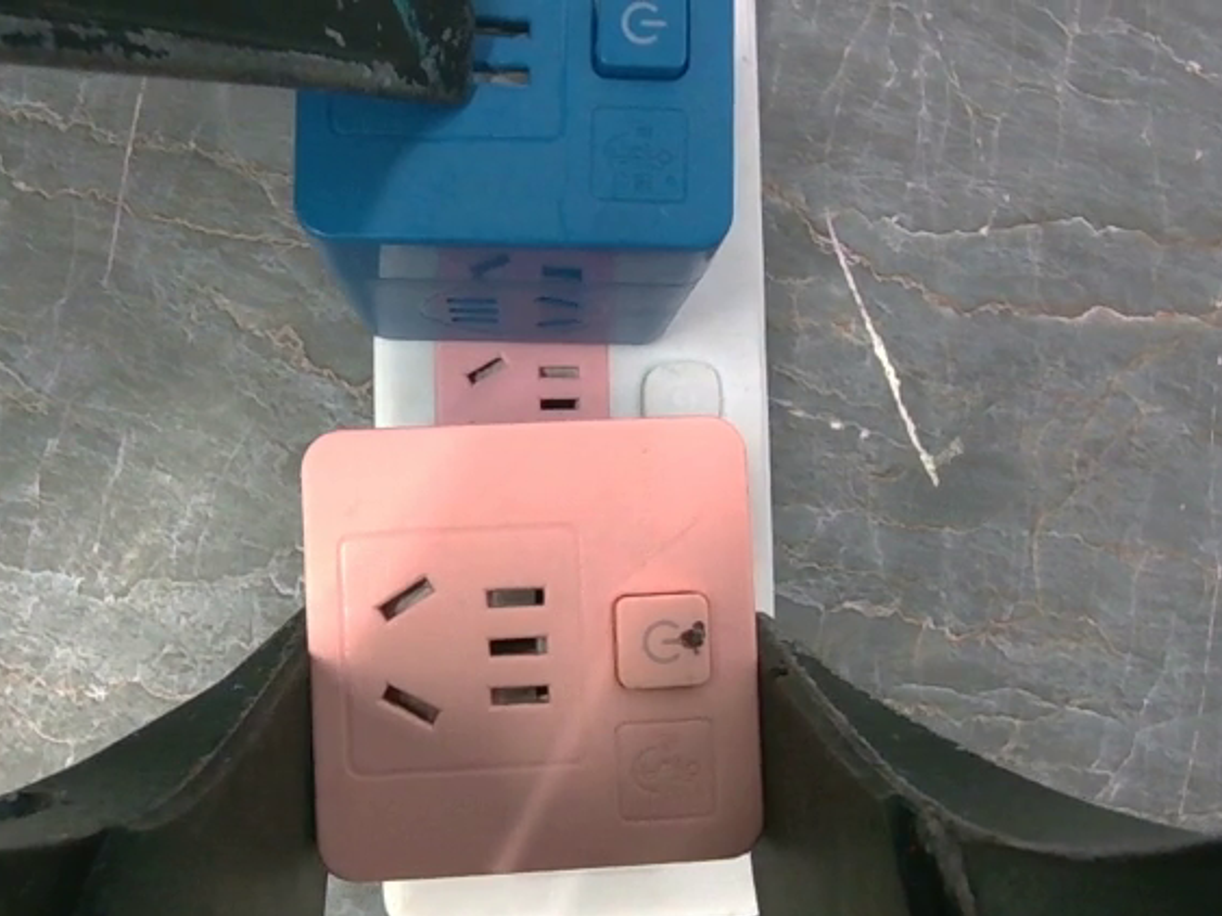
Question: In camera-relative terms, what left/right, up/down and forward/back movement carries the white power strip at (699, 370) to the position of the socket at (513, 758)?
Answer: left by 34 mm; down by 60 mm; back by 65 mm

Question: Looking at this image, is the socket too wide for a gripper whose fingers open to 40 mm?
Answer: yes

